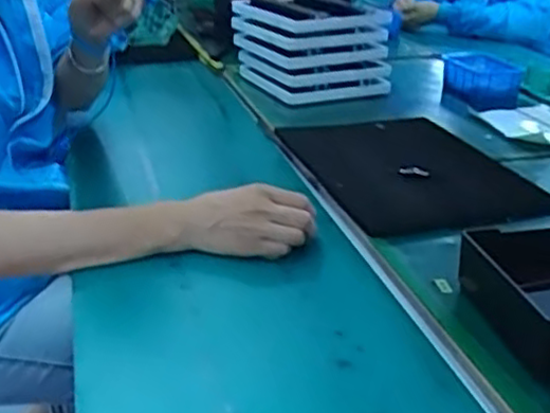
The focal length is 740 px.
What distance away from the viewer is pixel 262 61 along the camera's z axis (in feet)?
4.231

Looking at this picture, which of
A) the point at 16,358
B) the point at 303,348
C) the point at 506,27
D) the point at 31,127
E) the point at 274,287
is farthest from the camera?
the point at 506,27

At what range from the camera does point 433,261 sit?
747mm

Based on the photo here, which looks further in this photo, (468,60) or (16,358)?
(468,60)

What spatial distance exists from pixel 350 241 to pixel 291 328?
0.546ft

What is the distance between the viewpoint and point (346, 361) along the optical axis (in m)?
0.621

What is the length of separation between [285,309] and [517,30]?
121.8cm

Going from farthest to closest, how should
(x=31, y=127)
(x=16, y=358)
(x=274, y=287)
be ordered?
(x=31, y=127)
(x=16, y=358)
(x=274, y=287)

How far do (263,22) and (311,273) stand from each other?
25.56 inches

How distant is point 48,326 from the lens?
3.149ft

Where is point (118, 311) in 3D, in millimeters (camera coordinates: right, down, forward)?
(-146, 99, 705)

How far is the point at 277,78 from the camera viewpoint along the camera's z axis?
1.255 meters

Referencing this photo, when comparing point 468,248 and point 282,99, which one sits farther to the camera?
point 282,99

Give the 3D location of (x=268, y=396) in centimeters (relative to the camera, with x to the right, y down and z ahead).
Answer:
(-0.5, 15.2, 60.1)

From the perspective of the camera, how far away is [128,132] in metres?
1.186

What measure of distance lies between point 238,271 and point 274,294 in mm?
57

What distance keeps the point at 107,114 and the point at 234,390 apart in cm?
71.1

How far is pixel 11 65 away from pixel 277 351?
55.3 cm

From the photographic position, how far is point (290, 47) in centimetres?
120.8

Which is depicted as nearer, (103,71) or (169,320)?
(169,320)

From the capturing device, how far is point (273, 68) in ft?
4.126

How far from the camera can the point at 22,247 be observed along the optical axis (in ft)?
2.504

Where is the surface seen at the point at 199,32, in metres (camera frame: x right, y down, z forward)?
(-0.176, -0.405, 1.728)
